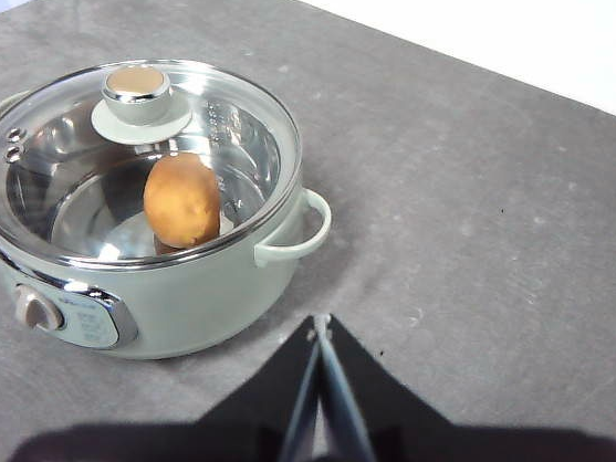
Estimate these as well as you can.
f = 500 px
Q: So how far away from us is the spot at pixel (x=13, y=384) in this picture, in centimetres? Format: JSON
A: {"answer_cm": 39.9}
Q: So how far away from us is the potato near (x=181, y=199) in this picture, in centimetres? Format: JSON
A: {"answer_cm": 39.8}
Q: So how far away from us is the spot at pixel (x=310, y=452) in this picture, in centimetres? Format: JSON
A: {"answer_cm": 11.2}
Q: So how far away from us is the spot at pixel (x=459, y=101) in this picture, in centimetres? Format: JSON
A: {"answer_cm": 70.1}
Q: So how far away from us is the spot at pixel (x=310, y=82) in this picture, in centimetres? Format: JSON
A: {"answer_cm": 71.1}
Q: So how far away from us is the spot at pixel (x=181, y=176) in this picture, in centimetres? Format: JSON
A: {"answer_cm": 40.2}
